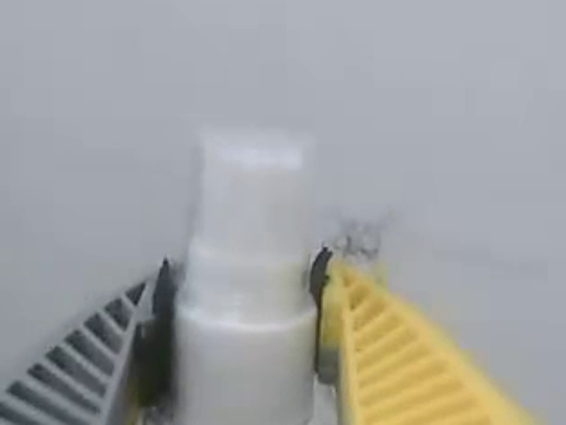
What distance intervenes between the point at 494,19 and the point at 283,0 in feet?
0.560

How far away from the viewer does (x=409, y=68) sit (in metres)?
0.592

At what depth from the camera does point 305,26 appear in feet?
2.076

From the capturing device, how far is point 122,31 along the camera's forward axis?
73.8 cm

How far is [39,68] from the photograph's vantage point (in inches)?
31.85

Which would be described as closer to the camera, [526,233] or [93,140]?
[526,233]

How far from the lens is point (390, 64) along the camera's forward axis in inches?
23.62

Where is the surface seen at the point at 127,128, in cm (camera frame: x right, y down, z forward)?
(-14.4, -7.8, 76.0)

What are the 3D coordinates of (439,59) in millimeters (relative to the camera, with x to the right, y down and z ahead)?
(111, -108, 578)

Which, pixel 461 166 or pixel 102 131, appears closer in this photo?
pixel 461 166

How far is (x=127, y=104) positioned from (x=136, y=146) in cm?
3.9

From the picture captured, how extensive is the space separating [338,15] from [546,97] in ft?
0.546

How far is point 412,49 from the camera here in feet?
1.926

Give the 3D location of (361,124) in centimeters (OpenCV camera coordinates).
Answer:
(6.0, -6.7, 62.4)

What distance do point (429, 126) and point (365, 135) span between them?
5.2cm

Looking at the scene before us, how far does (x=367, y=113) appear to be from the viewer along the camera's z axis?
0.620 m

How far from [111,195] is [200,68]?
16.8cm

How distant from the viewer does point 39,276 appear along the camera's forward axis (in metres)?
0.874

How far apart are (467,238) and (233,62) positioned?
238 mm

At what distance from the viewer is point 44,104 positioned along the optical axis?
32.13 inches

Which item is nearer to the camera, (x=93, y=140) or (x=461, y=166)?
(x=461, y=166)
